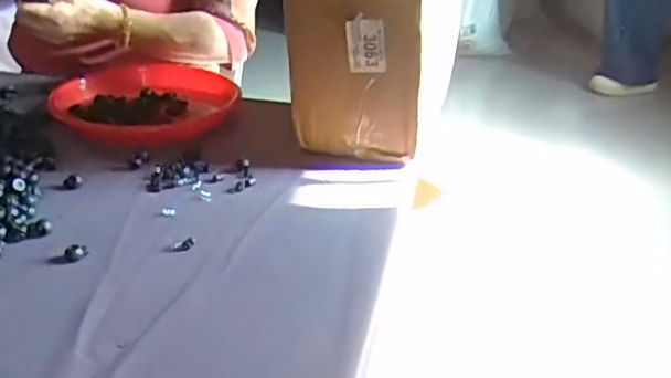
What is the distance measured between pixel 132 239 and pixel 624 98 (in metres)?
2.347

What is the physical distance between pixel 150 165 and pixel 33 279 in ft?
0.680

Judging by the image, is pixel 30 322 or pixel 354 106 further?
pixel 354 106

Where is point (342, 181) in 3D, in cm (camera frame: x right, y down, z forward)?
(0.8, -0.8, 74.8)

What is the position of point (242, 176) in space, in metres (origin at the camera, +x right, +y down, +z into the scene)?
(-0.101, -0.014, 0.736)

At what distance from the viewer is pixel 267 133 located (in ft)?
2.812

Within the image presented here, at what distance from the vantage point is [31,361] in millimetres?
476

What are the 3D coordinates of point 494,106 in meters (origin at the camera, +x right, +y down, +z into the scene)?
(0.581, -0.300, 2.464)

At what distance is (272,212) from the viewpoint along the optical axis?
0.693 meters

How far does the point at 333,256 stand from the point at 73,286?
0.223 m

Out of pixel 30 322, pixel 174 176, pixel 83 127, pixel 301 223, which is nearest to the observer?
pixel 30 322

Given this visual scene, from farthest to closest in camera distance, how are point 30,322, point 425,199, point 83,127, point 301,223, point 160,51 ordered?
point 425,199, point 160,51, point 83,127, point 301,223, point 30,322

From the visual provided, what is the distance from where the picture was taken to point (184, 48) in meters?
0.954

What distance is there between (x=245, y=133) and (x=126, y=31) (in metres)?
0.212

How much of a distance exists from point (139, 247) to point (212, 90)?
0.384 metres

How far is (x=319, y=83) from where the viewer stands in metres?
0.759

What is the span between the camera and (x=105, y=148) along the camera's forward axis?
2.570ft

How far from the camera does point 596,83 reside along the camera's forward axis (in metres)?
2.454

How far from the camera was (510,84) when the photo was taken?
2.583m

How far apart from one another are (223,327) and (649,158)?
2.369 meters

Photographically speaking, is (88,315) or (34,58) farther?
(34,58)

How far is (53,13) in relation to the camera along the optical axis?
81.8 centimetres

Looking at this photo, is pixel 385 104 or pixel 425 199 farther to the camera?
pixel 425 199
